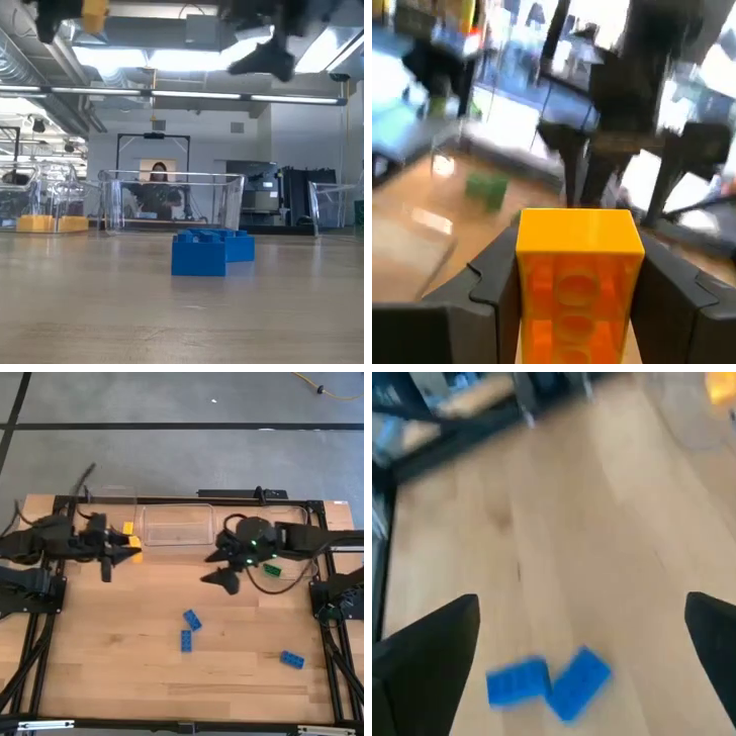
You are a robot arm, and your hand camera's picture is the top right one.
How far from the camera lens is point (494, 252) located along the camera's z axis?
0.082 meters

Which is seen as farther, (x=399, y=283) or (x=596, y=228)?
(x=399, y=283)

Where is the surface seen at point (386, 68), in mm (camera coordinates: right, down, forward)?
(-1789, -1216, 3441)

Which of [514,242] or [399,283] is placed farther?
[399,283]

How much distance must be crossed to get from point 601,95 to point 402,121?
2632mm

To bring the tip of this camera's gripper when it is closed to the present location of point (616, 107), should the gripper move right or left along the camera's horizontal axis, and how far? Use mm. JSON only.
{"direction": "right", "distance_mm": 53}

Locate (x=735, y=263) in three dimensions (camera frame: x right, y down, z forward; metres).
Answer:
(0.405, 0.182, 0.733)

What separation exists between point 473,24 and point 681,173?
2.307 meters

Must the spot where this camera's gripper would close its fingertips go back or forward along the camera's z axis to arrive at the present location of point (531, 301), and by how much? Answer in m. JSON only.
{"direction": "back", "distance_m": 0.026}

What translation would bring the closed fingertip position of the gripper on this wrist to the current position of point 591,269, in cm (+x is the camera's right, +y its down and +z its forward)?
(0.2, 0.1, -2.9)

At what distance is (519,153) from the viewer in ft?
2.637

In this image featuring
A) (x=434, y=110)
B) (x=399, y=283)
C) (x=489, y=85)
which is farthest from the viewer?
(x=489, y=85)

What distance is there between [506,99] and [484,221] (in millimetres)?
2913

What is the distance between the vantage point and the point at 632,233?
0.278 ft

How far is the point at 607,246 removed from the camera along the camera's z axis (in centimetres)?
8.1

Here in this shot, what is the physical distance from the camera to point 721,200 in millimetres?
681

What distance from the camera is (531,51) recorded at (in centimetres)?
321.1

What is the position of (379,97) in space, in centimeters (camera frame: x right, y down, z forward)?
(-153.9, -74.4, 283.8)

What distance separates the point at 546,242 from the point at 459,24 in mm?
2197

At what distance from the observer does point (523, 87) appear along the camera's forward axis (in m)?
3.356

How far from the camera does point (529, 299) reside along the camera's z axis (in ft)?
0.272

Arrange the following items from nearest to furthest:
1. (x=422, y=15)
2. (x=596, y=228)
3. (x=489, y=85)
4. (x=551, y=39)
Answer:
(x=596, y=228)
(x=551, y=39)
(x=422, y=15)
(x=489, y=85)

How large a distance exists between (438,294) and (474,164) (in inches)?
27.82

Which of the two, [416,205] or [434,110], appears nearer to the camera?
[416,205]

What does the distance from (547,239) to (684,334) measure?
0.118ft

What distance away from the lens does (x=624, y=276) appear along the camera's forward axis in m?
0.082

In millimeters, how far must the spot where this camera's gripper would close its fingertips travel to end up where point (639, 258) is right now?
32
